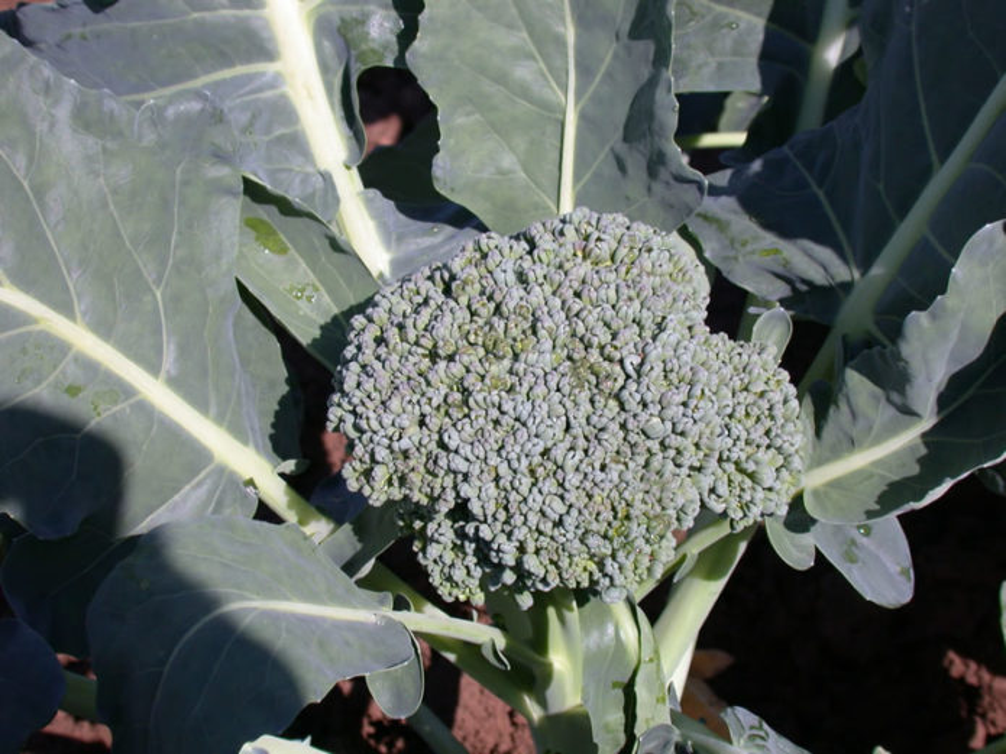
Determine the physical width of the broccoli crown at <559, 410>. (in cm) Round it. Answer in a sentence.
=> The physical width of the broccoli crown at <559, 410> comes out to 14cm.
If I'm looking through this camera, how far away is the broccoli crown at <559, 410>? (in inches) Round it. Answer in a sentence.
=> The broccoli crown at <559, 410> sits 16in from the camera.
